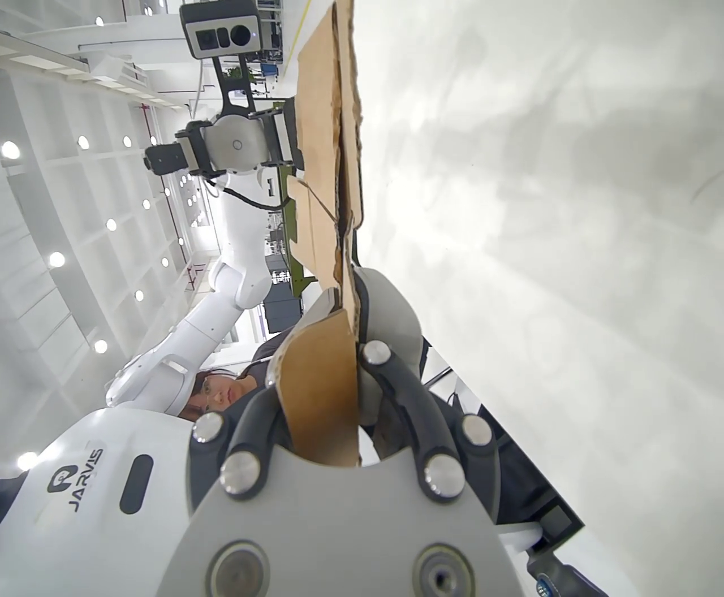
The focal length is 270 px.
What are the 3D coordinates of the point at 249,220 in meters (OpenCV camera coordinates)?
(-0.165, -0.099, 0.415)

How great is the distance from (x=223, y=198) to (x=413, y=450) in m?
0.40

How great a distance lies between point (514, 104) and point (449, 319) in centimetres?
28.2

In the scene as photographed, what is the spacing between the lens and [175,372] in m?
0.52

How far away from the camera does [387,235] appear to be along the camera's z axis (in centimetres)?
57.5

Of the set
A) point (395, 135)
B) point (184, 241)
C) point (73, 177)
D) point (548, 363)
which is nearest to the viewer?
point (548, 363)

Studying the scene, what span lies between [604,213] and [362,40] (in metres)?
0.56

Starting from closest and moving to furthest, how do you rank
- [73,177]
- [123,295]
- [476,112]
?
1. [476,112]
2. [73,177]
3. [123,295]

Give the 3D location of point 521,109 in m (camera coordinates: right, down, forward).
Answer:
(0.155, -0.163, 0.239)

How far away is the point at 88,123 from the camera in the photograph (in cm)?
446.2

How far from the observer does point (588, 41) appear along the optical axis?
0.563 feet

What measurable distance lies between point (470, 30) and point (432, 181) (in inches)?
6.81

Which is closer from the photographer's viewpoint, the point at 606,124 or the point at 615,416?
the point at 606,124

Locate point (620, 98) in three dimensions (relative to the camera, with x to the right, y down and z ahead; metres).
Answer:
(0.182, -0.126, 0.163)

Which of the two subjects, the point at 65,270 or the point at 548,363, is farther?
the point at 65,270

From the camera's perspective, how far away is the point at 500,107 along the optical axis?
25.9cm

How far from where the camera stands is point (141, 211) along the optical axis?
19.212ft

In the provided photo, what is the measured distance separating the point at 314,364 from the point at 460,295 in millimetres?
336

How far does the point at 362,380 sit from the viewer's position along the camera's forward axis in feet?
0.28

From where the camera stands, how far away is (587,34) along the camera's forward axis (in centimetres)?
17.0

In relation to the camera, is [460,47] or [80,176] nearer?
[460,47]

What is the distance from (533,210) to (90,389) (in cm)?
591.3

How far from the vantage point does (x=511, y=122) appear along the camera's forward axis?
0.25 meters
